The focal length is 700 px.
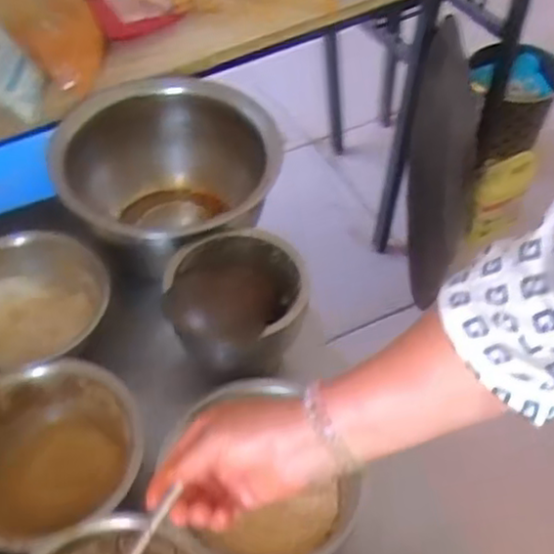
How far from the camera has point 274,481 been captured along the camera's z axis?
0.496 metres

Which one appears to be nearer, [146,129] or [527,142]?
[146,129]

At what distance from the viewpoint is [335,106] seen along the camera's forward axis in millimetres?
2102

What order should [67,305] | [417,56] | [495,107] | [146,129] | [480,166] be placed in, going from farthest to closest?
[495,107] → [480,166] → [417,56] → [146,129] → [67,305]

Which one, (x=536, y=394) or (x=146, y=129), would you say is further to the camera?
(x=146, y=129)

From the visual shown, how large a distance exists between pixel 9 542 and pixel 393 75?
1.798 meters

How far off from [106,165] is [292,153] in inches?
48.70

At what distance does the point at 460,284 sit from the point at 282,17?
65.0cm

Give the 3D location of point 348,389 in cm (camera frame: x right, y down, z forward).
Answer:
(4.8, 7.7, 47.8)

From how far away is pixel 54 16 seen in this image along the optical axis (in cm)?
89.5

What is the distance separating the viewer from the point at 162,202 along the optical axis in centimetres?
100.1

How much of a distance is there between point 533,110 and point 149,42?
1.146 metres

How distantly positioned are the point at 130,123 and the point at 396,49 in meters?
0.772

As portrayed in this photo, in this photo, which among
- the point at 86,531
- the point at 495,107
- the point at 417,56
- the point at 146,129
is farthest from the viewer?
the point at 495,107

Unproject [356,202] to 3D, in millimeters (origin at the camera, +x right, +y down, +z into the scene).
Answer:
(237, -221, 2155)

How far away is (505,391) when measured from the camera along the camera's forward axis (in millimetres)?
433

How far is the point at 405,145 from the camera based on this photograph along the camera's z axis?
154.6 cm

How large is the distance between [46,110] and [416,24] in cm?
75.0

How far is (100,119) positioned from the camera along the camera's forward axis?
3.014 ft

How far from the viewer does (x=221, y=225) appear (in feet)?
2.526

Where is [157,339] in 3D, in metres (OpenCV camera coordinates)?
(-0.156, 0.082, 0.909)

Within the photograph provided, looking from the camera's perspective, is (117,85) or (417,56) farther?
(417,56)

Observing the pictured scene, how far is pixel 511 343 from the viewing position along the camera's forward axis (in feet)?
1.377
